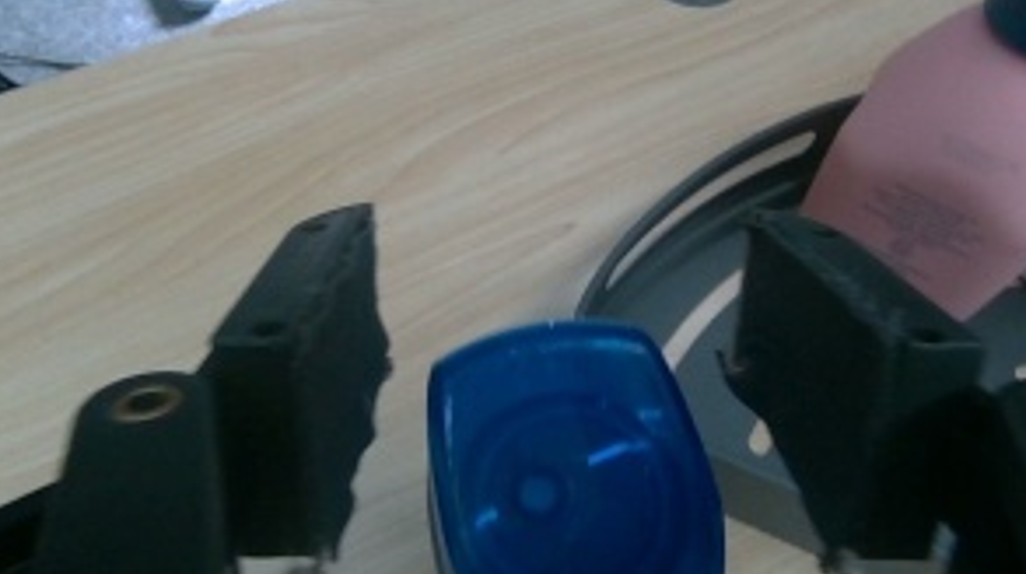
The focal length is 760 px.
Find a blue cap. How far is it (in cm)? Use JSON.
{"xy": [576, 505], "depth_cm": 9.3}
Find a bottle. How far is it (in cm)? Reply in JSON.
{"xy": [961, 159], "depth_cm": 21.7}
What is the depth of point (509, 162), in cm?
32.8
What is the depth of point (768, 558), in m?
0.236
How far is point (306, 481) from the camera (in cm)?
7.5
